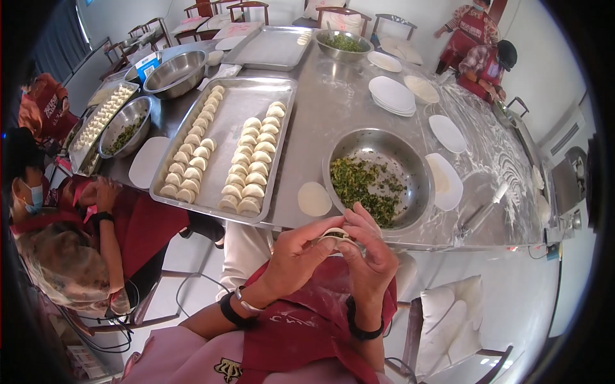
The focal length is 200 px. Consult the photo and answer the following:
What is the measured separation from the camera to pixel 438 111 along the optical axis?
69.0 centimetres

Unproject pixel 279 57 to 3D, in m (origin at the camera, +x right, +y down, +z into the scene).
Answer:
(-0.104, -0.577, 0.761)

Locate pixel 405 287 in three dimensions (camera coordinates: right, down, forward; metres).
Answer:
(0.327, 0.327, 0.495)

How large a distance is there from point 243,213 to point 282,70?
60.3 cm

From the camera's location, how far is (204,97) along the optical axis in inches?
23.66

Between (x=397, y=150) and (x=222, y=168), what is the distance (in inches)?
19.01

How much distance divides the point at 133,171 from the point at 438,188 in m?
0.980

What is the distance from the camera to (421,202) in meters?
0.429

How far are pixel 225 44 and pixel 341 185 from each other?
3.035 feet

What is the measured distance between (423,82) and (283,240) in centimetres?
92.2

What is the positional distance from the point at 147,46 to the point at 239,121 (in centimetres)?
123.7

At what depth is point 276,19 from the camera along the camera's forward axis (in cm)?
175.4

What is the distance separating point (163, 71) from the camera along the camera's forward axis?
603 millimetres

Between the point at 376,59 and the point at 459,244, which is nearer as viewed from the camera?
the point at 459,244

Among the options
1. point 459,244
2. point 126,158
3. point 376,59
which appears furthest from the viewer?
point 376,59

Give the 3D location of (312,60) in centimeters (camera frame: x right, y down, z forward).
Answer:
(5.1, -59.2, 80.9)

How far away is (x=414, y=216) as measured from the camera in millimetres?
404

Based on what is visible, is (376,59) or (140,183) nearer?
(140,183)

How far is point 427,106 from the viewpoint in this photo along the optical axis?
69.9cm

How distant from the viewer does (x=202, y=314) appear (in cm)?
24.9

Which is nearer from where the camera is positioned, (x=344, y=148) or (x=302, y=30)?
(x=344, y=148)

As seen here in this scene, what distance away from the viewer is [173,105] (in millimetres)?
684

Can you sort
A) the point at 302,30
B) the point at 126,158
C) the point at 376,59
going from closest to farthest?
the point at 126,158, the point at 376,59, the point at 302,30
